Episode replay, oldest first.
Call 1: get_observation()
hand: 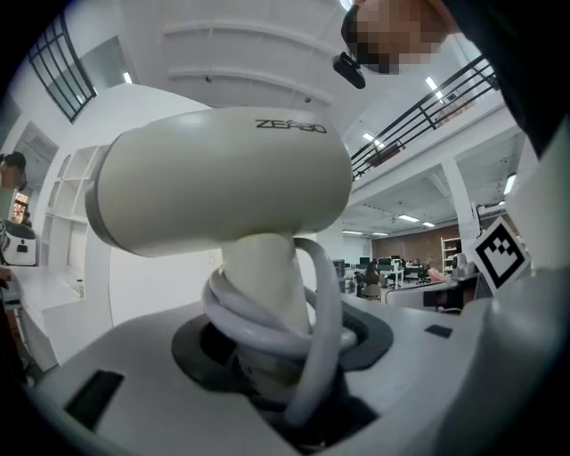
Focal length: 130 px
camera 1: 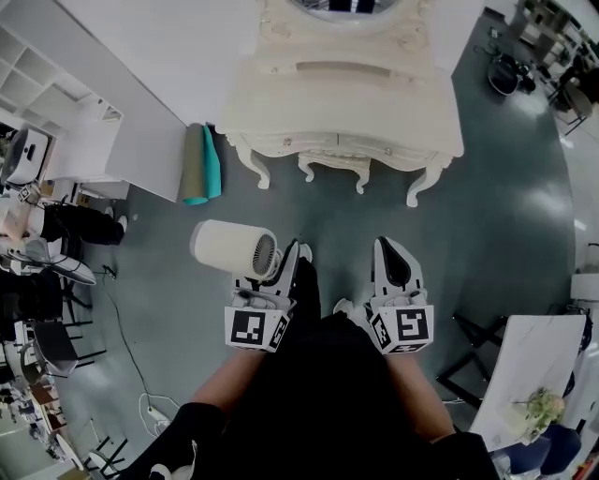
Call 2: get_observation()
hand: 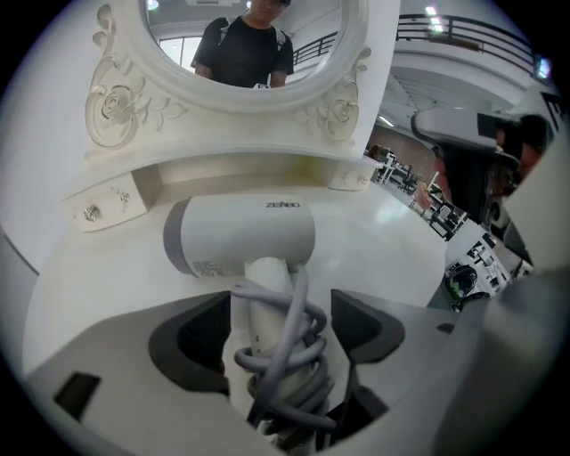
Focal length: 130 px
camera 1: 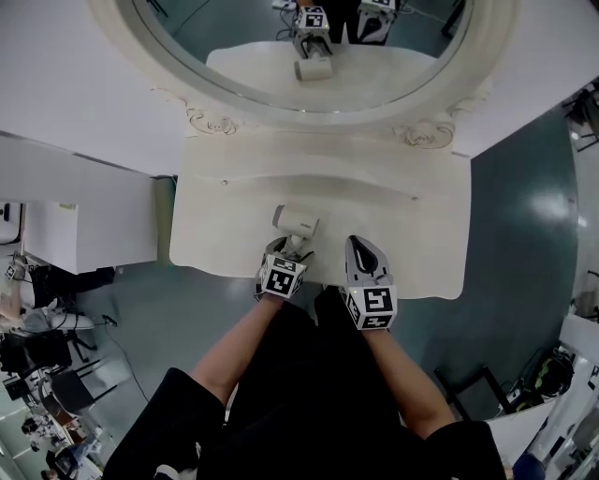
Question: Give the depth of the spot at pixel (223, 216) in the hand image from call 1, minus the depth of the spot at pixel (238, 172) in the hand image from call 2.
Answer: -24.3 cm.

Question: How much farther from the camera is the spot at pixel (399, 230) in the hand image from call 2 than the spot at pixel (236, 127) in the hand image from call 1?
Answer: 18.3 cm.

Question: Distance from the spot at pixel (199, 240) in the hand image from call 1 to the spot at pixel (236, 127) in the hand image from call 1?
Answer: 7.3 cm.

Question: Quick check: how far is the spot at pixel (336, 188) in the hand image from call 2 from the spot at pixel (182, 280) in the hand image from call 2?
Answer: 35.8 cm.

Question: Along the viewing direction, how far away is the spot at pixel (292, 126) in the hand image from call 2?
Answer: 27.9 cm.

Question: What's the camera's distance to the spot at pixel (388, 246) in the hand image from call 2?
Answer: 20.4 cm.

